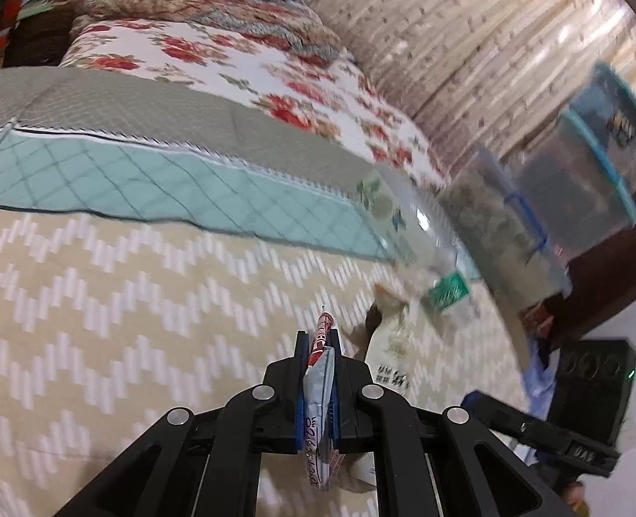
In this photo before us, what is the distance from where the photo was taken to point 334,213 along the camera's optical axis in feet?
0.914

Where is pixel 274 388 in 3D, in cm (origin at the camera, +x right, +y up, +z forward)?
(-1.3, -3.8, 7.4)

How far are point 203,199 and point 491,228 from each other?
0.682m

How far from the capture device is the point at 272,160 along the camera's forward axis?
273mm

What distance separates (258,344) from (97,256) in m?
0.103

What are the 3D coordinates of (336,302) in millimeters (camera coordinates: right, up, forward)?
(14, -33, 204)

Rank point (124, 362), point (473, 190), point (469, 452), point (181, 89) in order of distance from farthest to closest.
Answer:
point (473, 190) → point (181, 89) → point (124, 362) → point (469, 452)

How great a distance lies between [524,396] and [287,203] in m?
0.515

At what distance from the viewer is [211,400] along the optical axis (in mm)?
111

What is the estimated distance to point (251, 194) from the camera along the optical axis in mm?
218

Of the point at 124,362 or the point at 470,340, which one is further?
the point at 470,340

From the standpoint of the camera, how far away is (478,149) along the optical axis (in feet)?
1.913

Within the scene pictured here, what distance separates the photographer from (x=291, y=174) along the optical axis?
277 mm

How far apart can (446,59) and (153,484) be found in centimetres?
164.9

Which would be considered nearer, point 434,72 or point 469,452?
point 469,452

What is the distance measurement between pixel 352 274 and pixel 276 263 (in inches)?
2.98

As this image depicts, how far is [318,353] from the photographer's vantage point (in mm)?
93

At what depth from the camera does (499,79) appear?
0.888 metres

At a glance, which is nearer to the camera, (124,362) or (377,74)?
(124,362)

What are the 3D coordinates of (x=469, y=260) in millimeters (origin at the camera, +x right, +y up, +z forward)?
(300, -1, 485)

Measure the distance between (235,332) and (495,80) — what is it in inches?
58.99

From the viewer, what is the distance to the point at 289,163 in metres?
0.288

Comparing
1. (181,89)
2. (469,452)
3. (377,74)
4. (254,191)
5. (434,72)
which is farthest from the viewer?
(377,74)
